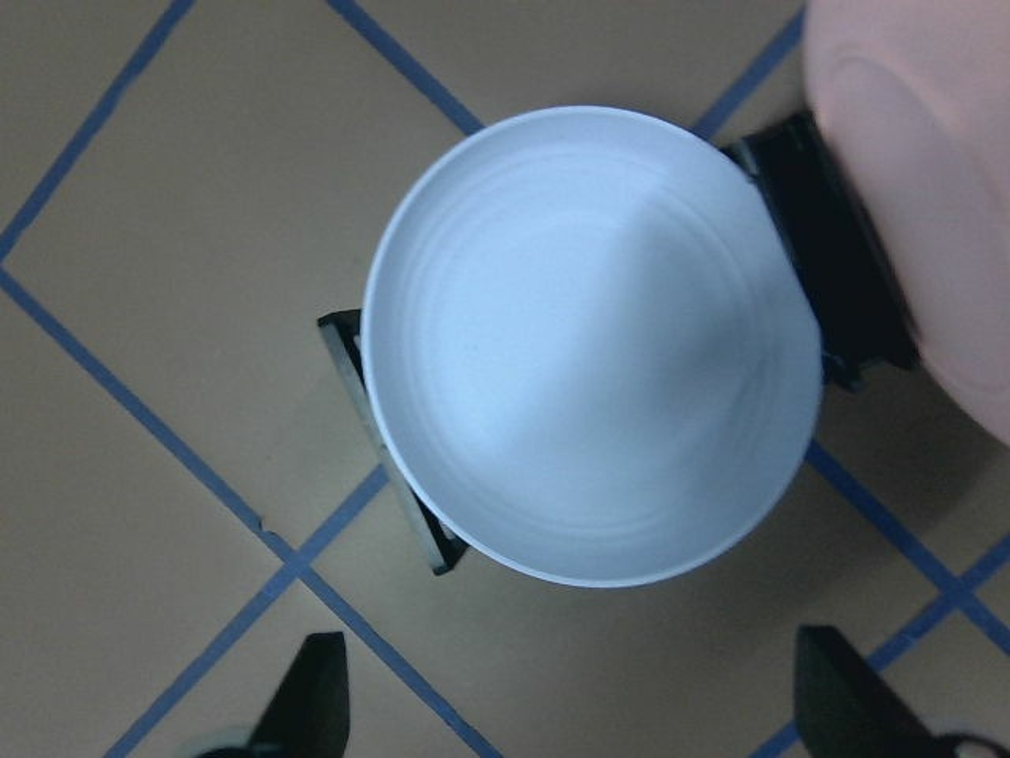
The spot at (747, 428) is 39 mm above the table.
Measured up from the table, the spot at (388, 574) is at 0 mm.
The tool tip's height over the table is 204 mm.
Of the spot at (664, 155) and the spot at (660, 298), the spot at (664, 155) is higher.
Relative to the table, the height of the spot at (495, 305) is 24 mm.
